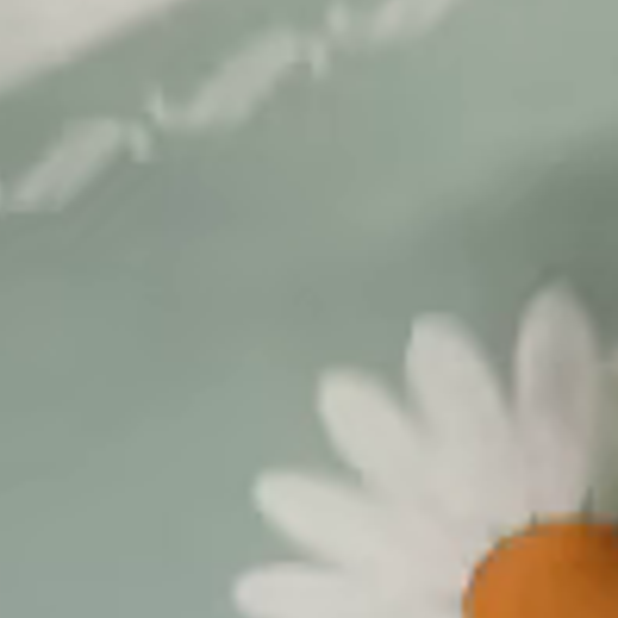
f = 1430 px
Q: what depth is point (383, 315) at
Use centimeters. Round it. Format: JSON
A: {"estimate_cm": 28}
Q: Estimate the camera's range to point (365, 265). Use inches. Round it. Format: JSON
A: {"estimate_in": 11}
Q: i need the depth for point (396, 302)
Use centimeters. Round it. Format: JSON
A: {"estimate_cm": 28}
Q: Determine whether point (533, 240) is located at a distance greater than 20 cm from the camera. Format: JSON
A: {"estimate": true}
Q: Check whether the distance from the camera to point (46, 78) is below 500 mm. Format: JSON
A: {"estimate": true}
